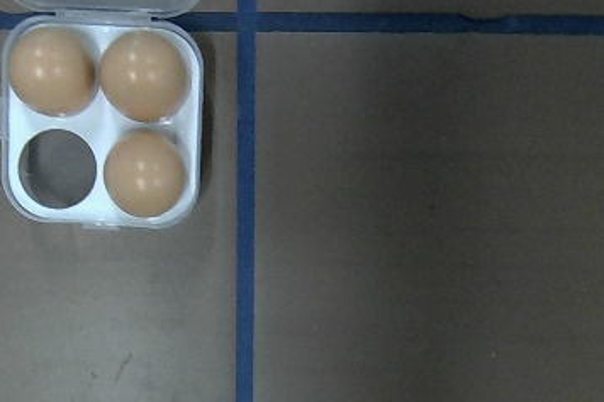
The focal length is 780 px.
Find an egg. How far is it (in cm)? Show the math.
Pixel: (141, 70)
Opposite edges: (124, 35), (164, 117)
Apparent size = √((164 − 124)² + (117 − 35)²) = 91 px
True size ≈ 4.4 cm
Distance from the camera = focal length × true size ÷ apparent size = 780 × 4.4 ÷ 91 = 37.7 cm
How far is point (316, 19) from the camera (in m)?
0.412
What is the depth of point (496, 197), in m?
0.421
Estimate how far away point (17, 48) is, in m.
0.391
